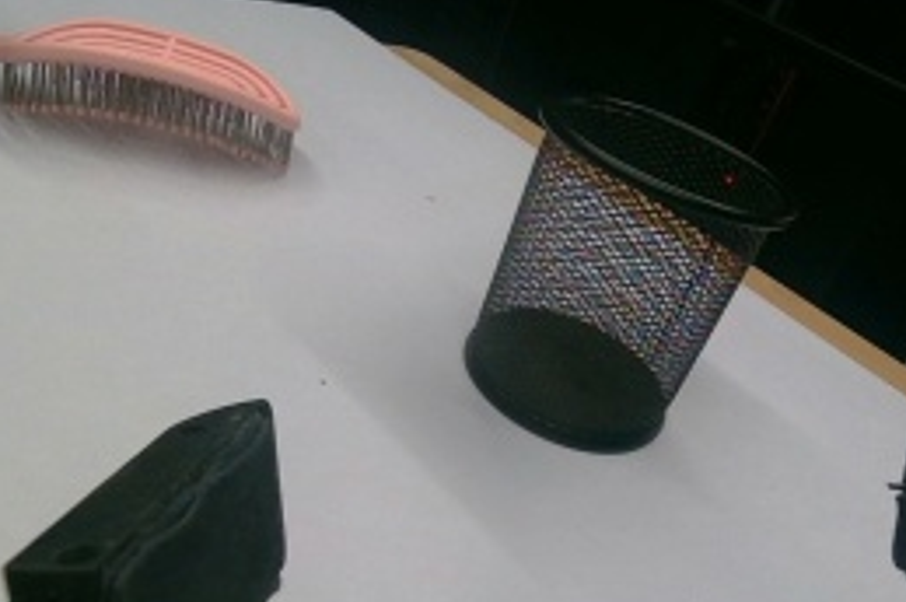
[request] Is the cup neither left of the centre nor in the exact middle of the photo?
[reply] Yes.
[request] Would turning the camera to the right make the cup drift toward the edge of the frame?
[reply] No.
